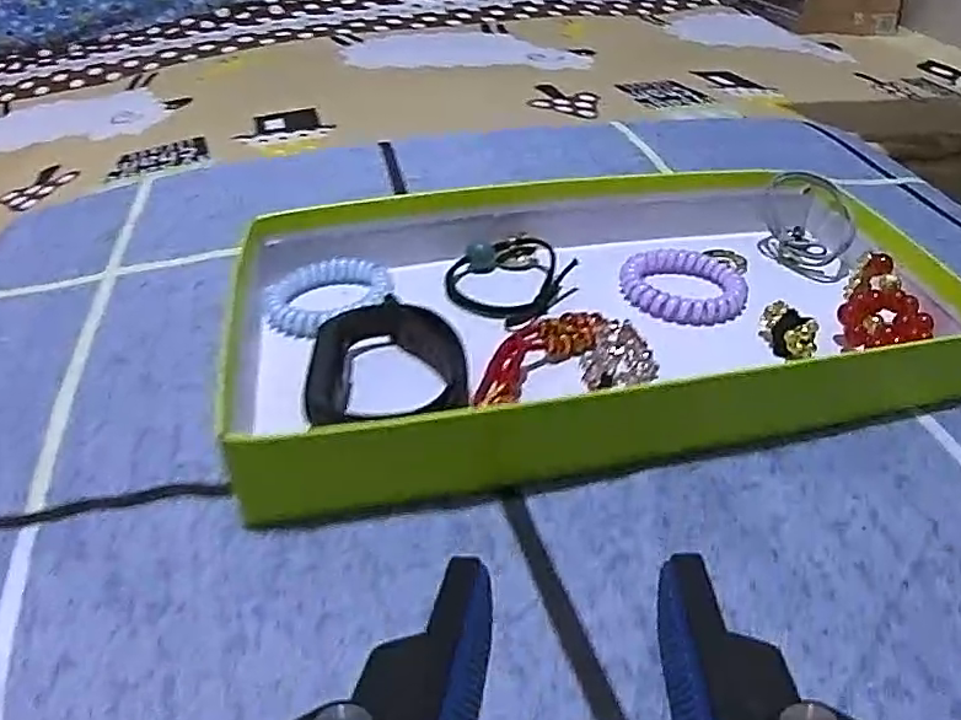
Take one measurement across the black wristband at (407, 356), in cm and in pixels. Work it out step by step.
Physical size ~ 5.3 cm
Edge pixels: (309, 367), (464, 350)
Size in the image = sqrt((464 - 309)**2 + (367 - 350)**2) = 156 px
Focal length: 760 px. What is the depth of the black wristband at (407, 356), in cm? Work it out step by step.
Depth = focal length * physical size / size in the image = 760 * 5.3 / 156 = 25.8 cm
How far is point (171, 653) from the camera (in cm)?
16.8
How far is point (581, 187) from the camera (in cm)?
34.2
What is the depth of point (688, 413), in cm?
22.7
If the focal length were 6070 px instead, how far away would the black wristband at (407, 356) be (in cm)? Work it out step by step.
Depth = focal length * physical size / size in the image = 6070 * 5.3 / 156 = 206.2 cm
